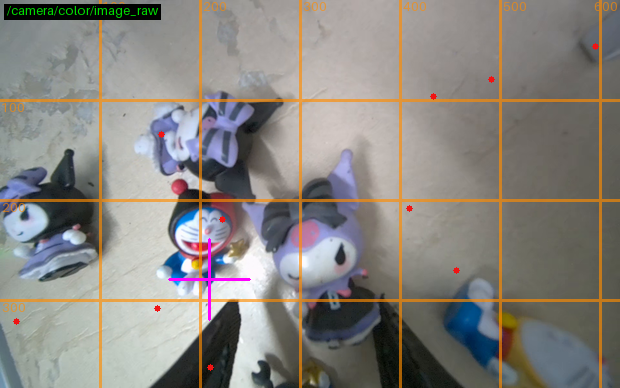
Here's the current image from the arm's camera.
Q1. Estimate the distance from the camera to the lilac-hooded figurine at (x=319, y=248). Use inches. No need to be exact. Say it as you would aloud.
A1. three inches

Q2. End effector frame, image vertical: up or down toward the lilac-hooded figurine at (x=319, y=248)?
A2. up

